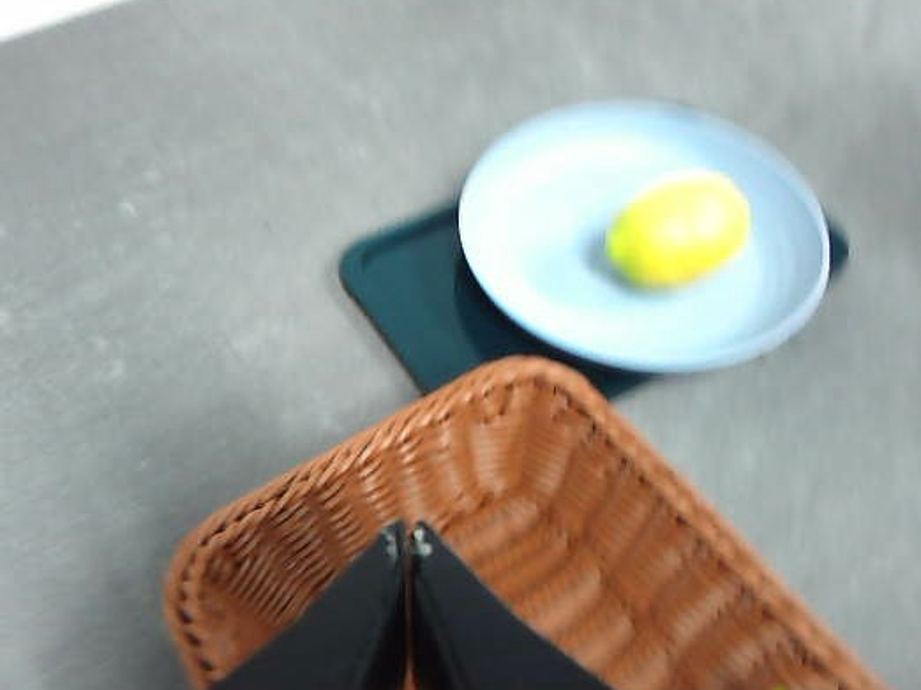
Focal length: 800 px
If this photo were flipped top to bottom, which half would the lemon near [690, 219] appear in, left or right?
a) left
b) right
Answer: b
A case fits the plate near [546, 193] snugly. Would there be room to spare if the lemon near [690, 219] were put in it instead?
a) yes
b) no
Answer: a
